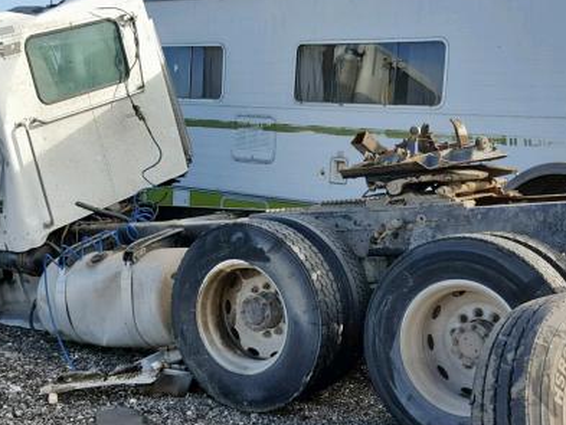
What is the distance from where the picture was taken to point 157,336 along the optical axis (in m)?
5.54

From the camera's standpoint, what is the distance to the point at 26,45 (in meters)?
6.22

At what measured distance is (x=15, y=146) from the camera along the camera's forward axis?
613 cm

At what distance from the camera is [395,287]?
411cm

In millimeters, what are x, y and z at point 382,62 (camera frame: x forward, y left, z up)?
(8300, -964, 1454)

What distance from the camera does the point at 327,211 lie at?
5012mm

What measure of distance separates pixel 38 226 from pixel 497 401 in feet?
14.4

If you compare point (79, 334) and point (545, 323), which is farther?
point (79, 334)

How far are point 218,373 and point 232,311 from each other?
1.39 feet

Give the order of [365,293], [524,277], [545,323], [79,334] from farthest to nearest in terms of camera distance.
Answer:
[79,334], [365,293], [524,277], [545,323]

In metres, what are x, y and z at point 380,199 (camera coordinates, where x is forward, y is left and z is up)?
(4.87, -0.55, 0.07)

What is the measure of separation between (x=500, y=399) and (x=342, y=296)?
74.7 inches

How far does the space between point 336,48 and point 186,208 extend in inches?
99.7

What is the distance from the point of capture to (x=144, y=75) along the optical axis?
695 centimetres

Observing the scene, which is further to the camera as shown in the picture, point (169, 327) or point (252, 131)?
point (252, 131)

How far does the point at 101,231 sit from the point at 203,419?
7.96 feet

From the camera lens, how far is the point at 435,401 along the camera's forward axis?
4.02 m

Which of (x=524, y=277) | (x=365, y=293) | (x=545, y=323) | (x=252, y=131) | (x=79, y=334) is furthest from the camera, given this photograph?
(x=252, y=131)

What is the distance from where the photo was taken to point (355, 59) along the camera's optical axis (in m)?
8.41

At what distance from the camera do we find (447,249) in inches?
157

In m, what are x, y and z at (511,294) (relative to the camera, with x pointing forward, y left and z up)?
(3.77, -1.00, -0.36)

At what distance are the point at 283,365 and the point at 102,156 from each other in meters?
2.89

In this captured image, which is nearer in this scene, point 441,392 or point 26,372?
point 441,392
